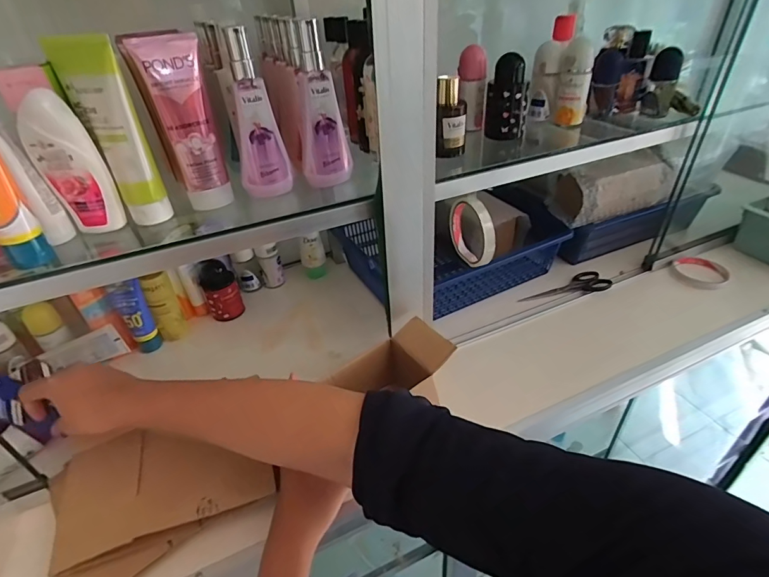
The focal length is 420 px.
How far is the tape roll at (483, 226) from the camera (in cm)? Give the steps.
Edge pixels: (461, 197), (484, 265)
True size ≈ 8.9 cm
Apparent size = √((484 - 461)² + (265 - 197)²) = 72 px
Depth = focal length × true size / apparent size = 420 × 8.9 / 72 = 51.9 cm
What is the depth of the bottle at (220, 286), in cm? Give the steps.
Edge pixels: (208, 259), (233, 319)
True size ≈ 10.4 cm
Apparent size = √((233 - 208)² + (319 - 259)²) = 65 px
Depth = focal length × true size / apparent size = 420 × 10.4 / 65 = 67.2 cm
